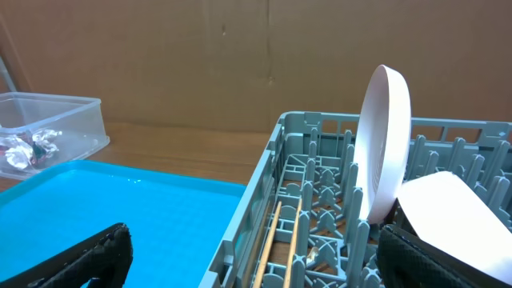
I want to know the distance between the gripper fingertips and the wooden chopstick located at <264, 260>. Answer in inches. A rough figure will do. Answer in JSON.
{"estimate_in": 8}

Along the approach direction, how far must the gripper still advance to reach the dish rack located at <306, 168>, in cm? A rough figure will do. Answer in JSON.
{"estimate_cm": 29}

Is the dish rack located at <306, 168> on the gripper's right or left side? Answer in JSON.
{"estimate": "right"}

